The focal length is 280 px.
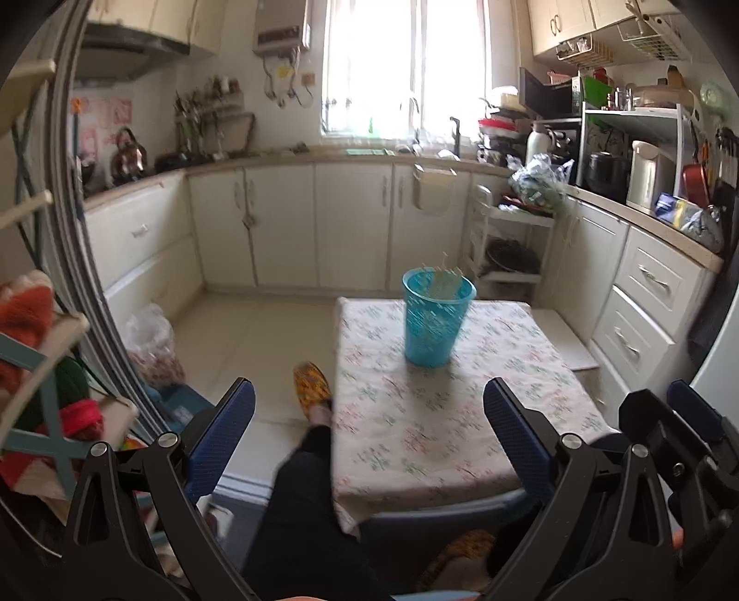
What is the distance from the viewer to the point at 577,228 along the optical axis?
889mm

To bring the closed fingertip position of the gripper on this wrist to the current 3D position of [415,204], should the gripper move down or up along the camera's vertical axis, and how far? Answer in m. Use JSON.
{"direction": "up", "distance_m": 0.475}

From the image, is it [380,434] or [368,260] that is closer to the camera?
[380,434]

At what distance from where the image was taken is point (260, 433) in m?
0.83

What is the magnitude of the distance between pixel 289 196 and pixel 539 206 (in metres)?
1.15

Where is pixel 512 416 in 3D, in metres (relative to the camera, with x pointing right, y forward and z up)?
(0.052, 0.086, -0.041)

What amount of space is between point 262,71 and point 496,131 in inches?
59.85

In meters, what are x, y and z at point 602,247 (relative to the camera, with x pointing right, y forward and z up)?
(0.842, 0.743, 0.191)

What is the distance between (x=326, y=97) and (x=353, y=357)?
172.5 centimetres

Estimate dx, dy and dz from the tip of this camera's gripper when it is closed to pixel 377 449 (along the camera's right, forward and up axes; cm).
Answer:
(1.5, 24.9, -18.5)

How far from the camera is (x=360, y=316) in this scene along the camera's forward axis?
0.69 metres

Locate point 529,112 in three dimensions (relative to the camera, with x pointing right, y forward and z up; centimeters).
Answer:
(95.3, 119.6, 110.3)

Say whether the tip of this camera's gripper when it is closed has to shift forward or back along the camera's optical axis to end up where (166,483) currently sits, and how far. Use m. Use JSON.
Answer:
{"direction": "back", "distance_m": 0.085}

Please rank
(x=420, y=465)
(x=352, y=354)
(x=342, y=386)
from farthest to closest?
(x=352, y=354) → (x=342, y=386) → (x=420, y=465)

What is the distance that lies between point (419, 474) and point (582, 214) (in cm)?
109.6

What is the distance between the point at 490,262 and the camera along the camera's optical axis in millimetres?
1223

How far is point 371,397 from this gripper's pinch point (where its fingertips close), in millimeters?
367

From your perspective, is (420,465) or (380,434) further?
(380,434)

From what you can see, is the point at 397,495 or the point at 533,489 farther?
the point at 397,495

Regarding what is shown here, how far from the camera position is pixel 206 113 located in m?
1.39

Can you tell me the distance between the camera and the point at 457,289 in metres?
0.55

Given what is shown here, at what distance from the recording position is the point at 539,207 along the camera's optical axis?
38.75 inches

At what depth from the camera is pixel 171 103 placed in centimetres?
126.6

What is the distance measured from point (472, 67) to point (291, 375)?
7.042 ft

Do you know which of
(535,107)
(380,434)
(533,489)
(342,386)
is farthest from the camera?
(535,107)

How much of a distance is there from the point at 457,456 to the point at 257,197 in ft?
4.56

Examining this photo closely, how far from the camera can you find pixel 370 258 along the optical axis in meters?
1.46
